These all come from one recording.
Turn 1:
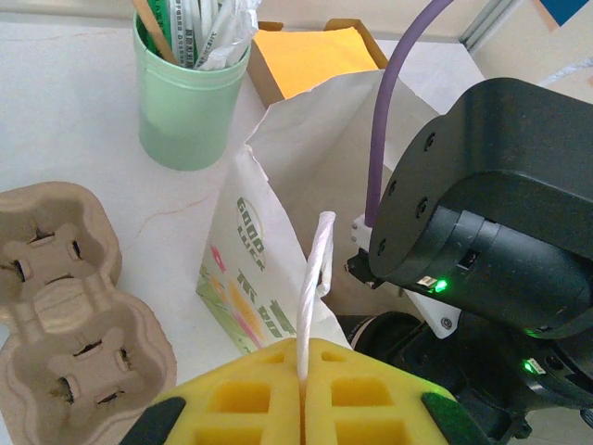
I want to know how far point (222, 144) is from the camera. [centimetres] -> 43.9 centimeters
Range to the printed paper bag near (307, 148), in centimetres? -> 26.3 centimeters
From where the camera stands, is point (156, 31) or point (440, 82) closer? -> point (156, 31)
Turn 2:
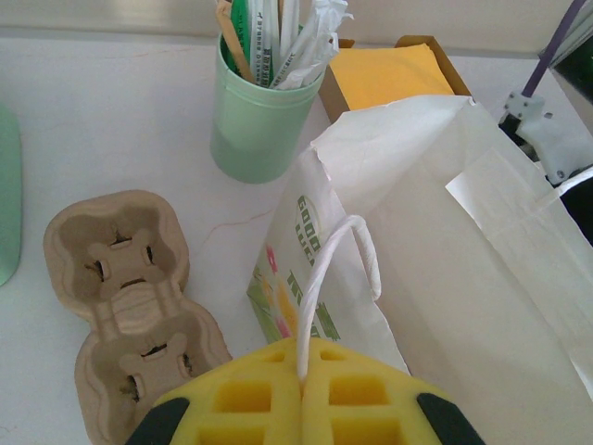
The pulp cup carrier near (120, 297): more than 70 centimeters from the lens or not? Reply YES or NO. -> NO
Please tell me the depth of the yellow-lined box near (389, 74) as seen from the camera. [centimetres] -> 53.2 centimeters
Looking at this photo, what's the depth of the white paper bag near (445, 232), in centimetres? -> 25.5 centimeters
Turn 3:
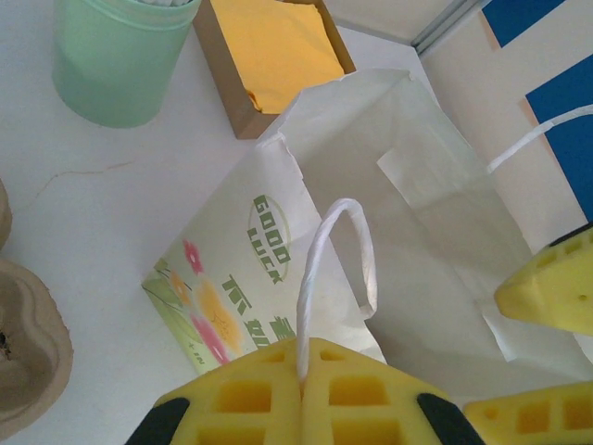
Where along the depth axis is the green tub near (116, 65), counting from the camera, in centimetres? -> 30.0 centimeters
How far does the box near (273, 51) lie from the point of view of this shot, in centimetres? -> 48.2 centimeters
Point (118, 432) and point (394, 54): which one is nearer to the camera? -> point (118, 432)
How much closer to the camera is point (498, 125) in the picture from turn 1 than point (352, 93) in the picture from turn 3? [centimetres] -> 9.2 centimeters
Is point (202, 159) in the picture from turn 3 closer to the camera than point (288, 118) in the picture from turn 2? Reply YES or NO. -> NO
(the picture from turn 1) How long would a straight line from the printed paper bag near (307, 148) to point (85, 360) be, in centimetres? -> 24.6 centimeters
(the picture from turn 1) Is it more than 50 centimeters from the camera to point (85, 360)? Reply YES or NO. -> NO
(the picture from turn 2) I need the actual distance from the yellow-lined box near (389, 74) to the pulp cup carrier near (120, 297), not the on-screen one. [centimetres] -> 46.0 centimeters
